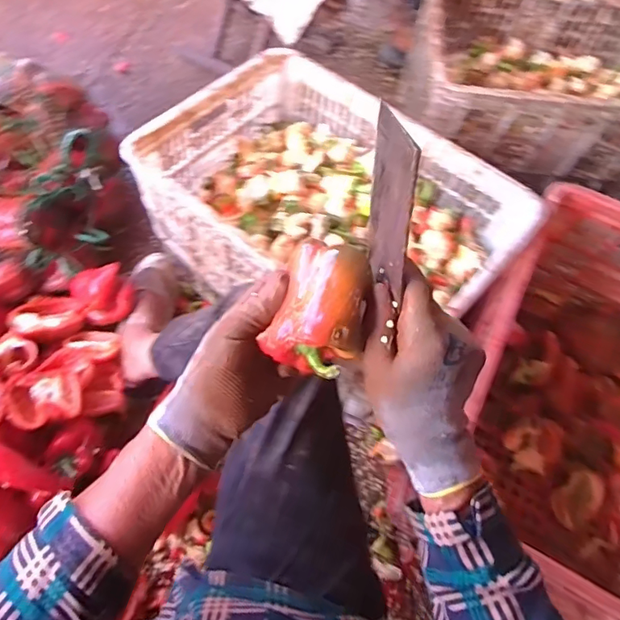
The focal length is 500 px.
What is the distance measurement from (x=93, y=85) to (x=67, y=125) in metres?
0.393

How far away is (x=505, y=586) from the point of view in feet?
1.172

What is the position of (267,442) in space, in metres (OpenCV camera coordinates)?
(-0.043, 0.125, 0.492)

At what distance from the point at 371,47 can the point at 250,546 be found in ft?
4.203

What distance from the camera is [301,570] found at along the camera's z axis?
1.559ft

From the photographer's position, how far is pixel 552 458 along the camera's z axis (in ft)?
2.844

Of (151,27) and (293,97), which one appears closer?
(293,97)

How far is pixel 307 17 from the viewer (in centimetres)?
91.3

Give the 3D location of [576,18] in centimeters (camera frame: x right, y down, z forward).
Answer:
(57.6, -63.8, 108.3)

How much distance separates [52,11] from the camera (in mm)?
1262

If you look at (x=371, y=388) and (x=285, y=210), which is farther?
(x=285, y=210)

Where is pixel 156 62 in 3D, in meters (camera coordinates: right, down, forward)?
(-0.397, -0.641, 1.214)

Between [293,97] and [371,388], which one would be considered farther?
[293,97]

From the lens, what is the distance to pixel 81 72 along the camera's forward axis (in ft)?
3.818

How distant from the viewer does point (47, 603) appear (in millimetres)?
321

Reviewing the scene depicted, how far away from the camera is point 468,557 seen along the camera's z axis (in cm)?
36.2

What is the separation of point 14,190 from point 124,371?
0.378 metres

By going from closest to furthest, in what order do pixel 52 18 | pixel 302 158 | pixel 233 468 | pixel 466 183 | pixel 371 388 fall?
pixel 371 388 < pixel 233 468 < pixel 466 183 < pixel 302 158 < pixel 52 18

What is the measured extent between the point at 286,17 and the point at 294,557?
0.926m

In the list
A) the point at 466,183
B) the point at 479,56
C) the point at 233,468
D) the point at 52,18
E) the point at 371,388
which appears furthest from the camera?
the point at 52,18

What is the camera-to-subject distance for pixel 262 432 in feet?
1.628

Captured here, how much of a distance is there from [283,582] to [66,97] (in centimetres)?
83.6

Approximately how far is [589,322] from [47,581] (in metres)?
0.925
